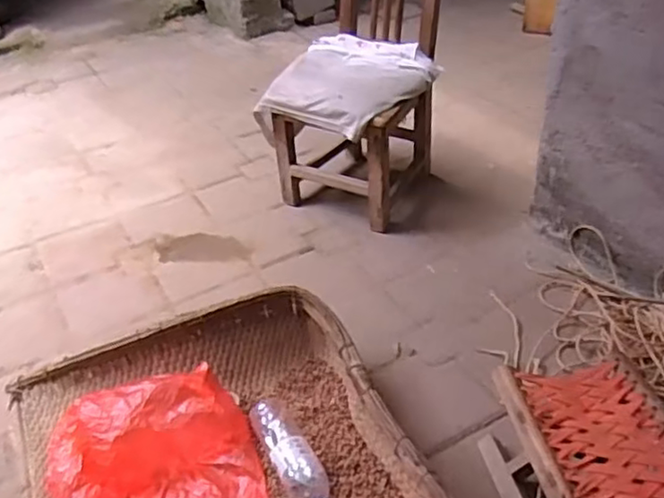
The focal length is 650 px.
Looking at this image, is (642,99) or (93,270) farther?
(93,270)

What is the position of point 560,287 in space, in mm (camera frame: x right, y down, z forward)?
(506, 84, 1424)

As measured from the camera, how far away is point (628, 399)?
95.0cm

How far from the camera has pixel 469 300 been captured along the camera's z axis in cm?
141.1

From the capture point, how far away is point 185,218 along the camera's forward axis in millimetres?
1735

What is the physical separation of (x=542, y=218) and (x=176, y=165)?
3.516ft

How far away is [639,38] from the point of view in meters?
1.169

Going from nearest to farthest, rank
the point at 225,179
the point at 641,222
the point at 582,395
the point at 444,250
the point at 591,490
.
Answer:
the point at 591,490, the point at 582,395, the point at 641,222, the point at 444,250, the point at 225,179

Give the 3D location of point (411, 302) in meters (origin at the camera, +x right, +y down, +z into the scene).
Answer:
(0.175, 0.115, 1.416)

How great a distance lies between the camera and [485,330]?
132.9 cm

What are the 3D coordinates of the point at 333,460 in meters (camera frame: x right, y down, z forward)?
(0.004, 0.340, 1.059)

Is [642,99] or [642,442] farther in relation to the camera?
[642,99]

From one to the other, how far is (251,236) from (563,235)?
76.1cm

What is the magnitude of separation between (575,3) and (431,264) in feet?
2.102

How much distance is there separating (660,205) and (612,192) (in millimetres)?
116

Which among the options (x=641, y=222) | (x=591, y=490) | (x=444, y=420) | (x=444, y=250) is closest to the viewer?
(x=591, y=490)

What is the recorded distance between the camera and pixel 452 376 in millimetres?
1237

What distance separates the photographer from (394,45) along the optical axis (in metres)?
1.688

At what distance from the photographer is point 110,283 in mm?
1538

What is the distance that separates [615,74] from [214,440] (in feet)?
3.307

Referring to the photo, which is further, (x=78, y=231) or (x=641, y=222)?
(x=78, y=231)

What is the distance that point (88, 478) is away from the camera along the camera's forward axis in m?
1.015

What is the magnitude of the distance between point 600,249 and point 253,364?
0.823m
